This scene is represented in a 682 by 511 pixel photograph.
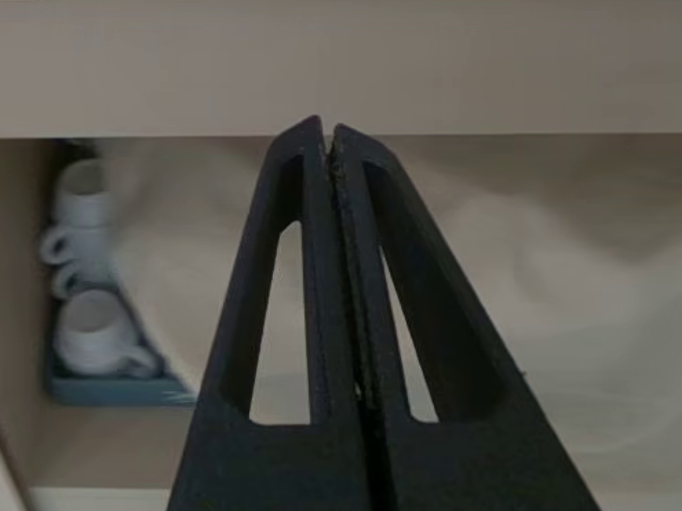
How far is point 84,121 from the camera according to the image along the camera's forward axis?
464 mm

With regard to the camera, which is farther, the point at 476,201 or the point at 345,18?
the point at 476,201

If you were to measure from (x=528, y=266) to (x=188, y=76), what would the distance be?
13.99 inches

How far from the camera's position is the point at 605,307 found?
72.2 cm

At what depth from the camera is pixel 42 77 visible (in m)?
0.440

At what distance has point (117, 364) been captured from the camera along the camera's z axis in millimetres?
778

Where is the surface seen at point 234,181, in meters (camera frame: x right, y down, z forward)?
(-0.088, -0.062, 0.725)

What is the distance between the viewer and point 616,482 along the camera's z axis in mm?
771

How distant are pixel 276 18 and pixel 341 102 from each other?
0.061 metres

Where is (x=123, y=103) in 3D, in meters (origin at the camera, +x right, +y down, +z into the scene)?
(-0.114, -0.080, 0.457)

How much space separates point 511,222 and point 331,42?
1.018 feet

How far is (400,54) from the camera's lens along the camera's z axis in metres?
0.439

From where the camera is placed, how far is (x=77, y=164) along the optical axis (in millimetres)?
766

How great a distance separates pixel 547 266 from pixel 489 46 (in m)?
0.301

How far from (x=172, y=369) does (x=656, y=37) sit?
51.2 cm

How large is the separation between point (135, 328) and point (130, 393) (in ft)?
0.200

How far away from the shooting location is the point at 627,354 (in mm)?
741

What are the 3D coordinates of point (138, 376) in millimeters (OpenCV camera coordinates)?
(-180, 105, 789)

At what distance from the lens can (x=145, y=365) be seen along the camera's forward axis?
78.0 cm
